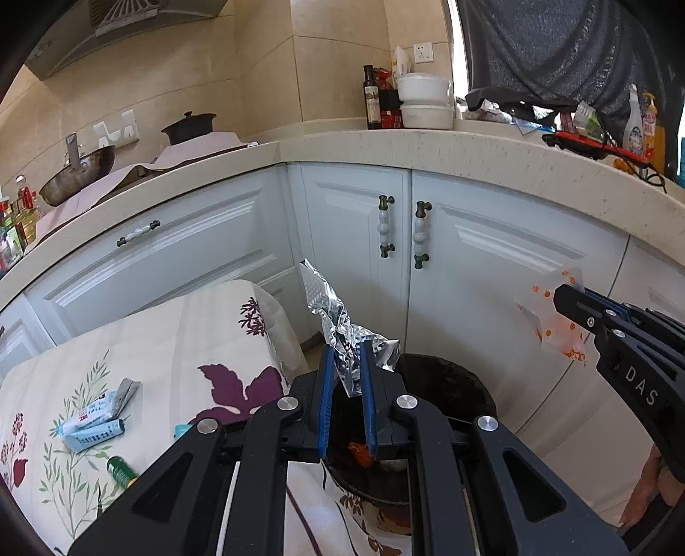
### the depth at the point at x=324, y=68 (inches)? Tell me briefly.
Roughly 24.4 inches from the viewpoint.

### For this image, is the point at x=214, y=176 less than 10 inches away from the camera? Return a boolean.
False

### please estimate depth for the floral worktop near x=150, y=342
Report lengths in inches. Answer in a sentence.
I'd estimate 10.2 inches.

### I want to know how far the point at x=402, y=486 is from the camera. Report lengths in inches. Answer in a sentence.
I'd say 13.5 inches.

